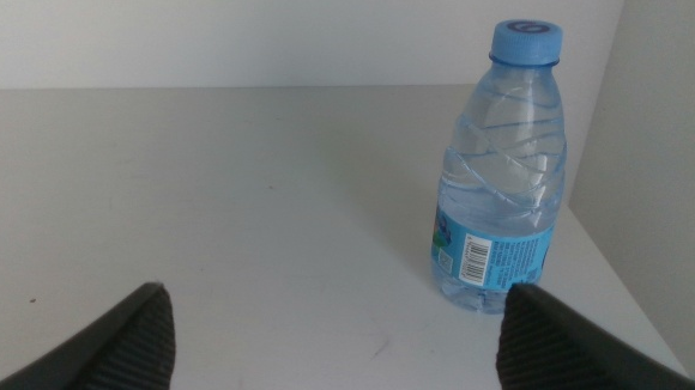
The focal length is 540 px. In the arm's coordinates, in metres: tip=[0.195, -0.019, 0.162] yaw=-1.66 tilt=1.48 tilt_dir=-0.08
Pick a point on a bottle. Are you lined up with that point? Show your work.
Bottle: at (501, 182)
Going straight down, the gripper lands: below the picture
Error right in the picture ≈ 0.087 m
Error up in the picture ≈ 0.153 m
Picture right, in the arm's axes = (cos(yaw), sin(yaw)) = (cos(-1.66), sin(-1.66)) = (-0.089, -0.996)
Picture up, in the arm's axes = (-sin(yaw), cos(yaw)) = (0.996, -0.089)
Move = error right × picture right + error up × picture up = 0.087 × (-0.089, -0.996) + 0.153 × (0.996, -0.089) = (0.145, -0.100) m
Target = tip + move = (0.195, -0.019) + (0.145, -0.100) = (0.340, -0.119) m
Distance to move = √(0.145² + (-0.100)²) = 0.176 m
Lined up (within 0.02 m)? 0.176 ≥ 0.02, so no
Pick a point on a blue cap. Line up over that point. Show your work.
Blue cap: at (525, 38)
Going straight down, the gripper lands: below the picture
Error right in the picture ≈ 0.089 m
Error up in the picture ≈ 0.156 m
Picture right, in the arm's axes = (cos(yaw), sin(yaw)) = (cos(-1.66), sin(-1.66)) = (-0.089, -0.996)
Picture up, in the arm's axes = (-sin(yaw), cos(yaw)) = (0.996, -0.089)
Move = error right × picture right + error up × picture up = 0.089 × (-0.089, -0.996) + 0.156 × (0.996, -0.089) = (0.147, -0.103) m
Target = tip + move = (0.195, -0.019) + (0.147, -0.103) = (0.342, -0.122) m
Distance to move = √(0.147² + (-0.103)²) = 0.179 m
Lined up to begin with (within 0.02 m)? 0.179 ≥ 0.02, so no
